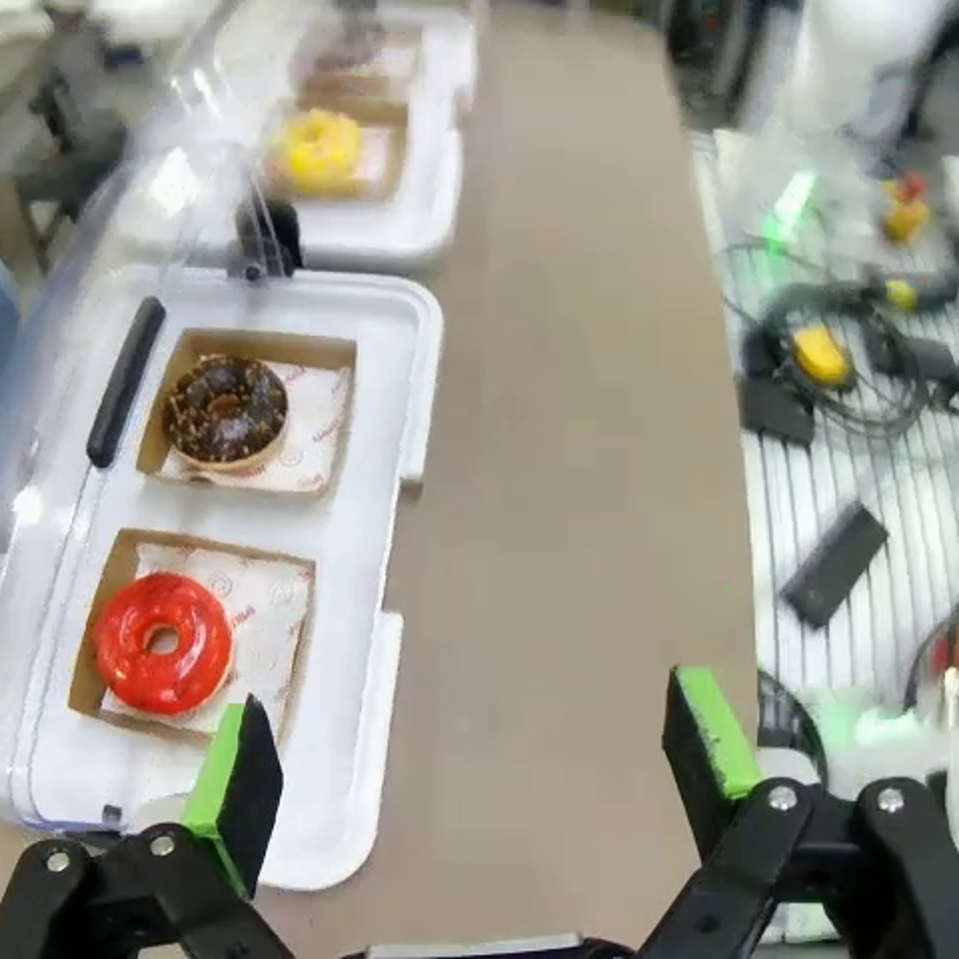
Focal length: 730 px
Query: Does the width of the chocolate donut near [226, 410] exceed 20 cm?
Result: No
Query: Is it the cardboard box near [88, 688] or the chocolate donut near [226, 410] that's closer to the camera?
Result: cardboard box
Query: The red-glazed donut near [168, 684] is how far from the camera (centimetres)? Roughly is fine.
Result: 42
